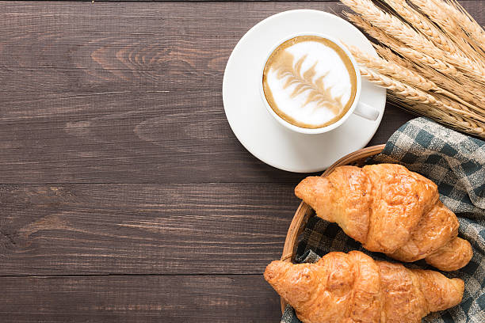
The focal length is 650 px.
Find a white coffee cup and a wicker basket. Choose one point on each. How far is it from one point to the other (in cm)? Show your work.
White coffee cup: pixel (353, 108), depth ≈ 57.2 cm
Wicker basket: pixel (308, 211), depth ≈ 59.6 cm
Difference in the image plane ≈ 9.9 cm
Depth difference = 59.6 − 57.2 = 2.4 cm
Total distance = √(difference in the image plane² + depth difference²) = √(9.9² + 2.4²) = 10.2 cm
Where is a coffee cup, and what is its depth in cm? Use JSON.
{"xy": [312, 83], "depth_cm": 58.1}
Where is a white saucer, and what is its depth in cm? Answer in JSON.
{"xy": [264, 123], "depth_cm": 61.3}
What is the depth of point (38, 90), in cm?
65.8
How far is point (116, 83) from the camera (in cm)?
65.7
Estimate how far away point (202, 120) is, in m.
0.653
